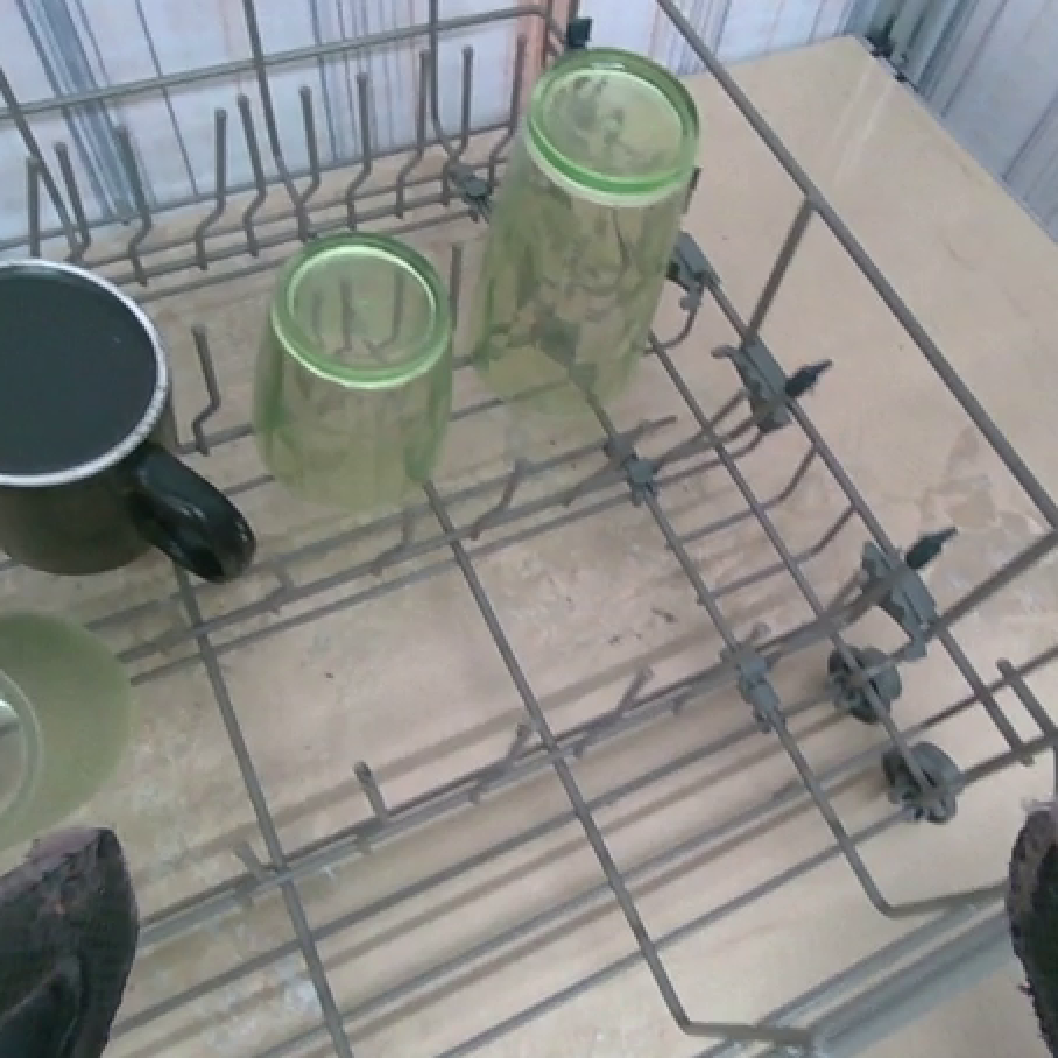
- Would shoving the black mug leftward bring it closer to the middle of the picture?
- no
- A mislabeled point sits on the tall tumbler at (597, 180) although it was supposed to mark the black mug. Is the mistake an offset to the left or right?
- right
